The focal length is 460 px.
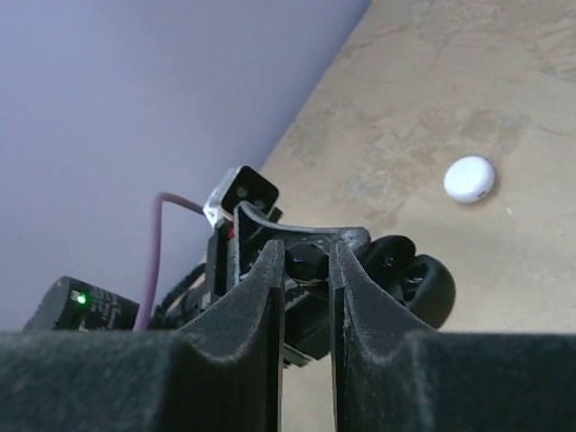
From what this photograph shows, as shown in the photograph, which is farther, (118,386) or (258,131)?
(258,131)

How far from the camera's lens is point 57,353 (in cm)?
3.5

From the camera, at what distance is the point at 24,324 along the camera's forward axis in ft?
2.144

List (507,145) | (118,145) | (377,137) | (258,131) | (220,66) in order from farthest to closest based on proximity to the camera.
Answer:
(258,131), (220,66), (118,145), (377,137), (507,145)

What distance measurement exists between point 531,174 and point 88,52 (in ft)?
1.834

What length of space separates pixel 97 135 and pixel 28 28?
15.1 cm

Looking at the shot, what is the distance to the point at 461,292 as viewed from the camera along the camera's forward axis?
406 mm

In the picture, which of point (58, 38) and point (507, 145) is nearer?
point (507, 145)

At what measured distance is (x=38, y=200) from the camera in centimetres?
62.7

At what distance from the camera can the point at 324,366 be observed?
0.468 m

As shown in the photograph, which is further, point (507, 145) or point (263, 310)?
point (507, 145)

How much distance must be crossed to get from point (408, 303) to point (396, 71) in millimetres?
497

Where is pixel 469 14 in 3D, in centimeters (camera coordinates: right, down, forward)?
(24.1, -26.8, 59.2)

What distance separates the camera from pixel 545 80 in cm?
45.5

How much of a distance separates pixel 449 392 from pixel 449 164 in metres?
0.487

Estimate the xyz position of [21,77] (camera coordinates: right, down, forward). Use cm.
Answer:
(-33.2, -17.4, 58.5)

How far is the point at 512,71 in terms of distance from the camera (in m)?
0.492

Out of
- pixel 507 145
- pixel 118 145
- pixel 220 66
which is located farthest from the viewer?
pixel 220 66

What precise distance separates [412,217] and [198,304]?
275 millimetres

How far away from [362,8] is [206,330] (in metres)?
0.865

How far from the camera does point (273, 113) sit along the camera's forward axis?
0.782 meters

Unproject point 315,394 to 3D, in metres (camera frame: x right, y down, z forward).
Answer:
(0.027, 0.176, 0.459)

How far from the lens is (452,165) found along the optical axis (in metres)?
0.457
